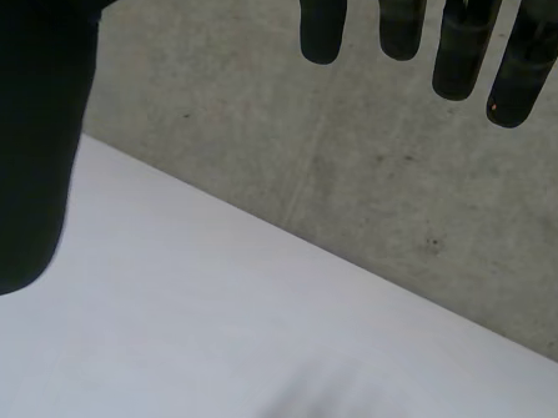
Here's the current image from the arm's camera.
Measured from the camera, the surface at column 427, row 110 is 63.1 cm away.
The surface at column 176, row 408 has a depth from the camera of 31.9 cm.
In this photo, of the surface at column 132, row 330 and the surface at column 362, row 147, the one closer to the camera is the surface at column 132, row 330.
From the surface at column 165, row 292 to the surface at column 362, row 147 it is 35.0 cm.
Weighing the surface at column 165, row 292 against the surface at column 308, row 114 for camera distance, the nearer is the surface at column 165, row 292.
The z-distance from the camera to the surface at column 468, row 301 is 64.2 cm.
